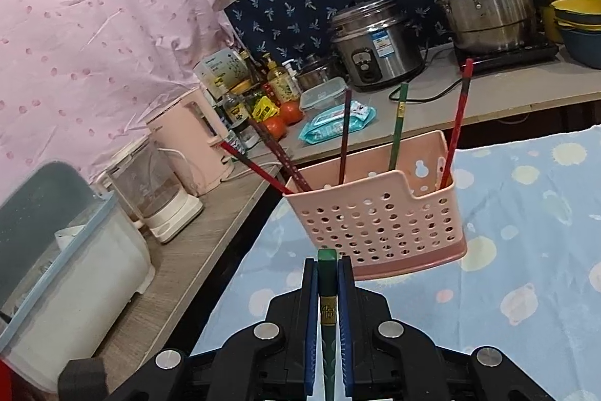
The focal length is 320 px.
The pink perforated holder measures 18 centimeters across.
From the viewpoint of this photo, the pink perforated holder is 34 centimeters away.
The green chopstick seen at x=404, y=86 has a depth from the camera of 32 centimeters.
